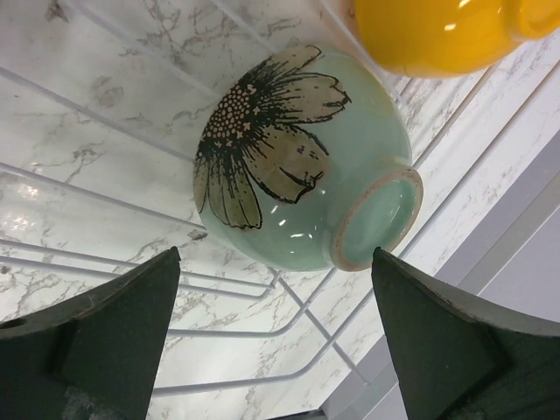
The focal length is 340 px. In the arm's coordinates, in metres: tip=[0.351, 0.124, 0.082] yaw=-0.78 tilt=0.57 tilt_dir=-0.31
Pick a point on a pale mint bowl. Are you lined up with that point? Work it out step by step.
Pale mint bowl: pixel (306, 157)
Where the gripper would land: (274, 258)
Offset right in the image ≈ 0.016 m
Offset up in the image ≈ 0.044 m
Image right, in the arm's axes = (cos(yaw), sin(yaw)) = (cos(-0.78), sin(-0.78)) = (0.711, -0.703)
Image up, in the arm's axes = (-sin(yaw), cos(yaw)) = (0.703, 0.711)
Move = offset right * image right + offset up * image up = 0.016 * (0.711, -0.703) + 0.044 * (0.703, 0.711) = (0.042, 0.020) m
Goal = tip + move = (0.351, 0.124) + (0.042, 0.020) = (0.393, 0.144) m
Length of the move = sqrt(0.042^2 + 0.020^2) = 0.047 m
Lined up (within 0.02 m)? 0.047 >= 0.02, so no
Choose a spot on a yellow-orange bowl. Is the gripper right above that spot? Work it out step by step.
Yellow-orange bowl: pixel (430, 31)
Where the gripper would land: (274, 258)
Offset right in the image ≈ 0.078 m
Offset up in the image ≈ 0.082 m
Image right, in the arm's axes = (cos(yaw), sin(yaw)) = (cos(-0.78), sin(-0.78)) = (0.711, -0.703)
Image up, in the arm's axes = (-sin(yaw), cos(yaw)) = (0.703, 0.711)
Move = offset right * image right + offset up * image up = 0.078 * (0.711, -0.703) + 0.082 * (0.703, 0.711) = (0.113, 0.003) m
Goal = tip + move = (0.351, 0.124) + (0.113, 0.003) = (0.464, 0.127) m
Length of the move = sqrt(0.113^2 + 0.003^2) = 0.113 m
Lined up (within 0.02 m)? 0.113 >= 0.02, so no
